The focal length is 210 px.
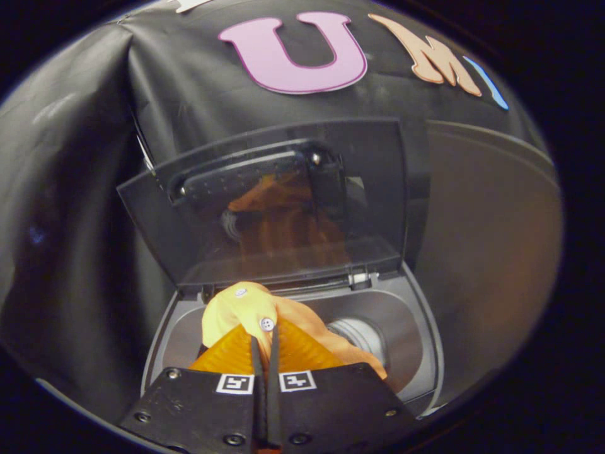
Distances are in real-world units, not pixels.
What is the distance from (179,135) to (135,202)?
25.8 centimetres

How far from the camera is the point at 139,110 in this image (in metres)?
0.27

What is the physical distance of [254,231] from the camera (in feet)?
0.77

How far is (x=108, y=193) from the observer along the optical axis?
0.25 m

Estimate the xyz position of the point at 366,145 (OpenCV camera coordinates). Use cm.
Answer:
(6.8, -9.4, 19.0)

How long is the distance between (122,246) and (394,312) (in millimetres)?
471

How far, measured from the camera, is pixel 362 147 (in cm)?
19.1

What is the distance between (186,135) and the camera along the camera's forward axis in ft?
1.21

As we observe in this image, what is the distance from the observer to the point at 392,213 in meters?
0.23

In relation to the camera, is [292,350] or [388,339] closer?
[292,350]

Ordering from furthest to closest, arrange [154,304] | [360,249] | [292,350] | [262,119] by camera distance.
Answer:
[262,119] > [154,304] > [360,249] > [292,350]

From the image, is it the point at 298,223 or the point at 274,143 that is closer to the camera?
the point at 274,143

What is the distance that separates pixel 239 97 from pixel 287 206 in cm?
34.9

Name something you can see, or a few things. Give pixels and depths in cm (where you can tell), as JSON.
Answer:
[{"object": "washing machine lid", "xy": [262, 202], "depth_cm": 21.3}, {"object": "pale inner tub", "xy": [363, 334], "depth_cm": 24.9}, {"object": "orange garment", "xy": [262, 315]}, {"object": "booth wall", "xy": [60, 221]}]

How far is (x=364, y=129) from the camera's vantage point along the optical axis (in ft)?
0.59

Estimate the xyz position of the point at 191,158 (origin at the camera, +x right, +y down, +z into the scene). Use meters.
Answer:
(-0.110, -0.083, 0.179)

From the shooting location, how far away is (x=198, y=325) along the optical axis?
0.25 meters

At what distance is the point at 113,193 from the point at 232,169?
29.3 centimetres
